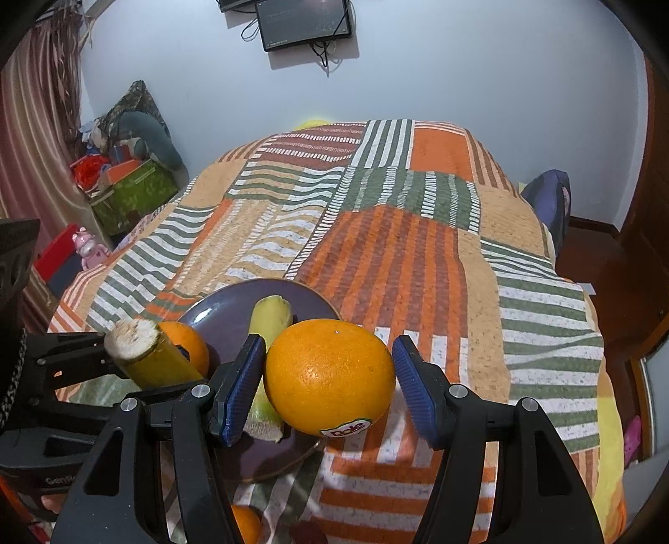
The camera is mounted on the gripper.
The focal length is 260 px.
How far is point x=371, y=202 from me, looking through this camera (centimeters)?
34.4 cm
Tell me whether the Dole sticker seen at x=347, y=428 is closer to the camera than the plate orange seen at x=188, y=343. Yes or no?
yes
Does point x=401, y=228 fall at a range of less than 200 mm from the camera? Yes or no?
no
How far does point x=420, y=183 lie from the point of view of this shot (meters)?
0.345 m
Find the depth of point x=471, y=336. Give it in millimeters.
184 mm
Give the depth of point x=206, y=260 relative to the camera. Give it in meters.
0.325 m
